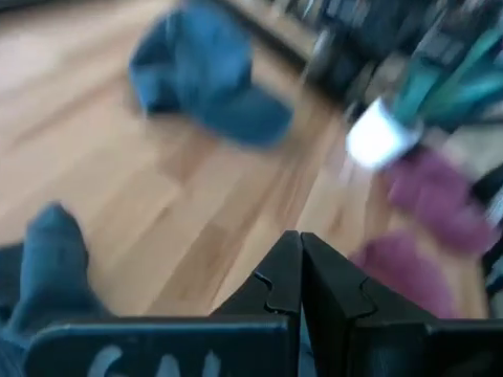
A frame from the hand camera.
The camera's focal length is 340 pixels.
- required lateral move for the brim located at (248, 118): Left
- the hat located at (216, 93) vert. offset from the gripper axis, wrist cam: Up: 2.6 centimeters
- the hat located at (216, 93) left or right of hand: Left
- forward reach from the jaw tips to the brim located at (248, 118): 34.7 centimeters
